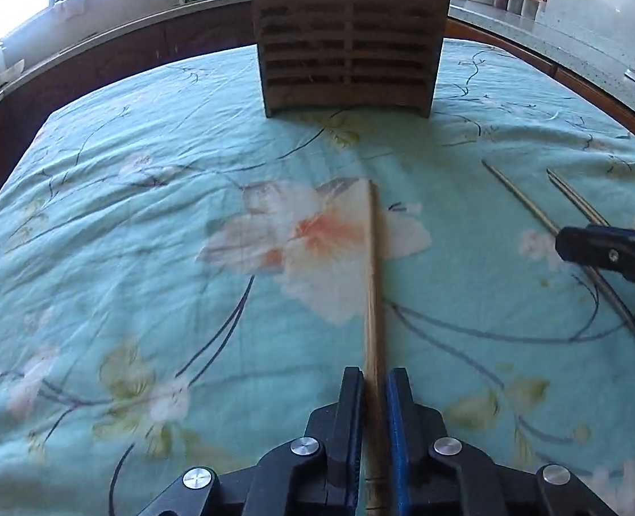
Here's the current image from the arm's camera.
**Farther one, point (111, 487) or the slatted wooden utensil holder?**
The slatted wooden utensil holder, by depth.

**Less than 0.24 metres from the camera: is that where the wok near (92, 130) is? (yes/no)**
I don't see any wok in this image.

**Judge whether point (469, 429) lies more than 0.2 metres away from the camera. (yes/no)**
no

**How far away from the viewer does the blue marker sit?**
There isn't a blue marker in this view.

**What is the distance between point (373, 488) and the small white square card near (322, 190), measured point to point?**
I can't see the small white square card here.

